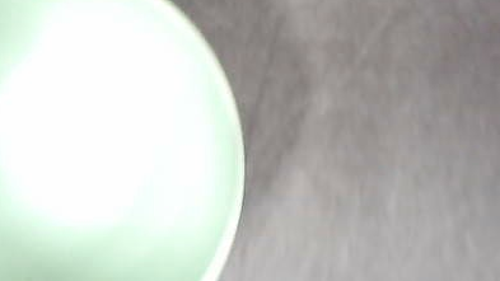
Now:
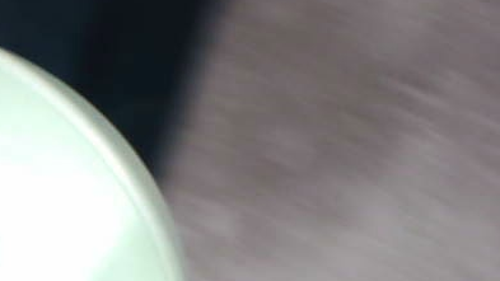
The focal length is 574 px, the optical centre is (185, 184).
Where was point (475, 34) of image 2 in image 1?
out of view
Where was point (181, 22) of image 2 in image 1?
out of view
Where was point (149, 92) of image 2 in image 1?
out of view
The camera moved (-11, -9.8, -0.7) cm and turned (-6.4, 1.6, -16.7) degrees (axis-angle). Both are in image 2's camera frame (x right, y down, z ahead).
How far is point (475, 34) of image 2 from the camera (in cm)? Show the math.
Same point in image 1: out of view, so can't triangulate
Estimated depth ~ 22.7 cm
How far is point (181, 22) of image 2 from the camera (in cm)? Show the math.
Same point in image 1: out of view, so can't triangulate
Estimated depth ~ 24.0 cm
